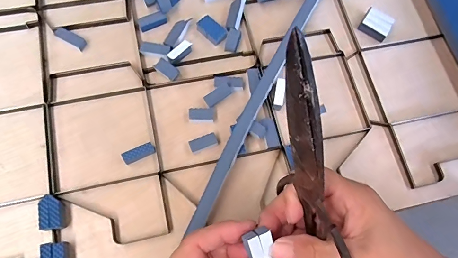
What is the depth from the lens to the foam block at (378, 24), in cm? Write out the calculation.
Edges: (363, 16), (390, 32)
True size across the line of sight: about 3.3 cm
Size in pixels = sqrt((390 - 363)^2 + (32 - 16)^2) = 31 px
Focal length: about 340 px
Distance = focal length * true size / size in pixels = 340 * 3.3 / 31 = 36.2 cm
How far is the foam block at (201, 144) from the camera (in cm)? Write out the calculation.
Edges: (190, 148), (217, 137)
True size across the line of sight: about 2.8 cm
Size in pixels = sqrt((217 - 190)^2 + (148 - 137)^2) = 29 px
Distance = focal length * true size / size in pixels = 340 * 2.8 / 29 = 32.8 cm
